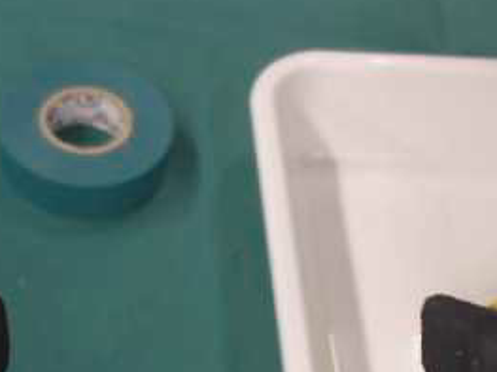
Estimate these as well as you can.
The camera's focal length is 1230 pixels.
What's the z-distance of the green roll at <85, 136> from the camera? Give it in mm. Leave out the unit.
490
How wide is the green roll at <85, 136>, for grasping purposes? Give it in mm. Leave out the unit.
66
